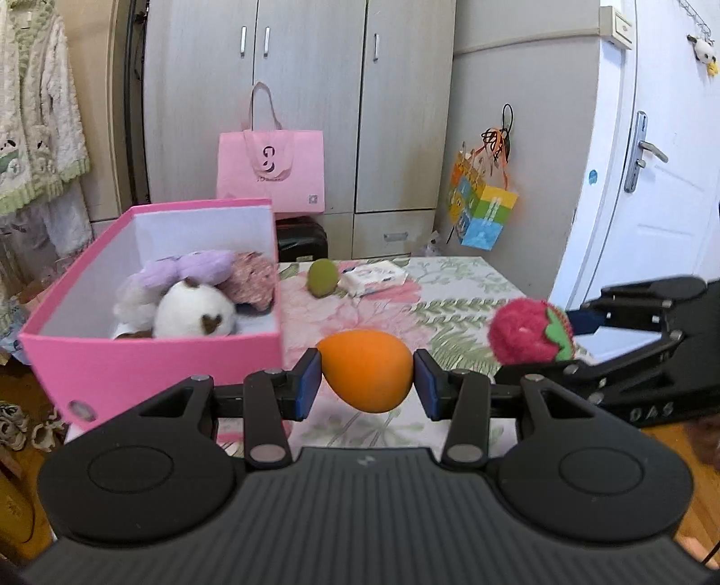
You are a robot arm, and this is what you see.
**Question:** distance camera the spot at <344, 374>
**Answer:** 14.2 cm or so.

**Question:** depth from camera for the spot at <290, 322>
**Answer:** Maybe 37.8 cm.

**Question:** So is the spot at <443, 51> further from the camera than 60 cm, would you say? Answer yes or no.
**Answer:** yes

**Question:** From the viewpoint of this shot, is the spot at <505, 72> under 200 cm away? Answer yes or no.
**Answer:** yes

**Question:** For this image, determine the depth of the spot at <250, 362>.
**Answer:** It's about 19.0 cm away.

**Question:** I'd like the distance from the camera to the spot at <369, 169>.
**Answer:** The spot at <369, 169> sits about 113.6 cm away.

